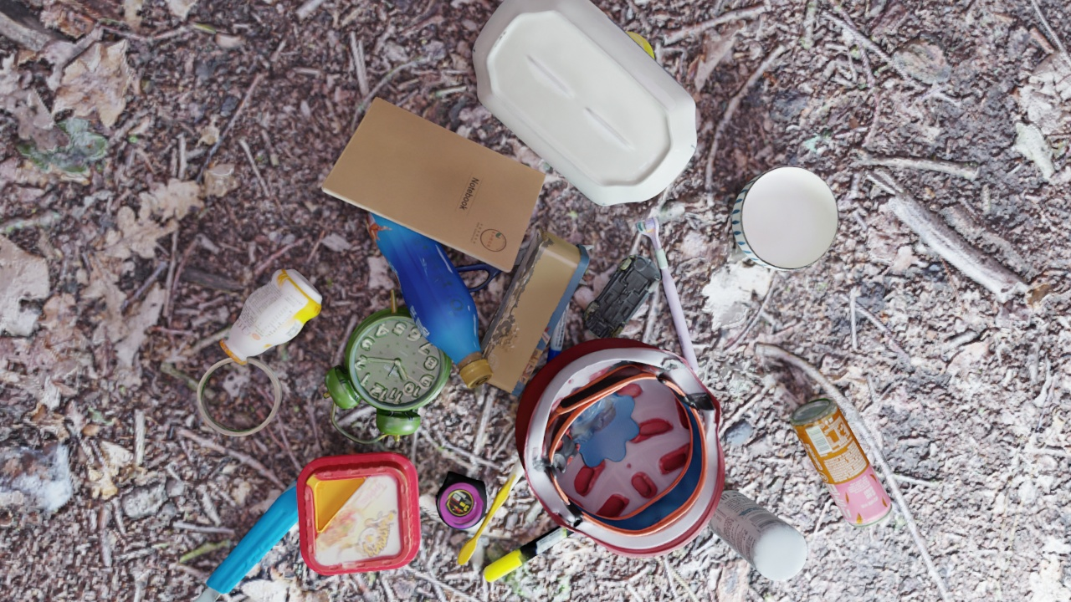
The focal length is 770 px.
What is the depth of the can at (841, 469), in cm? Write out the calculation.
Opposite edges: (807, 403), (874, 523)
Actual size across the line of sight: about 16.0 cm
Size in the image = sqrt((874 - 807)^2 + (523 - 403)^2) = 137 px
Distance = focal length * actual size / size in the image = 770 * 16.0 / 137 = 89.9 cm
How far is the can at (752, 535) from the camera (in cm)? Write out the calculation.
Opposite edges: (716, 510), (803, 568)
Actual size across the line of sight: about 11.4 cm
Size in the image = sqrt((803 - 716)^2 + (568 - 510)^2) = 105 px
Distance = focal length * actual size / size in the image = 770 * 11.4 / 105 = 83.6 cm
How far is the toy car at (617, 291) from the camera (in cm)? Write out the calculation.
Opposite edges: (649, 259), (592, 335)
Actual size across the line of sight: about 10.8 cm
Size in the image = sqrt((649 - 592)^2 + (335 - 259)^2) = 95 px
Distance = focal length * actual size / size in the image = 770 * 10.8 / 95 = 87.5 cm
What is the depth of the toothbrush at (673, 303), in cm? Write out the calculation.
Opposite edges: (645, 218), (698, 367)
Actual size across the line of sight: about 18.3 cm
Size in the image = sqrt((698 - 645)^2 + (367 - 218)^2) = 158 px
Distance = focal length * actual size / size in the image = 770 * 18.3 / 158 = 89.2 cm
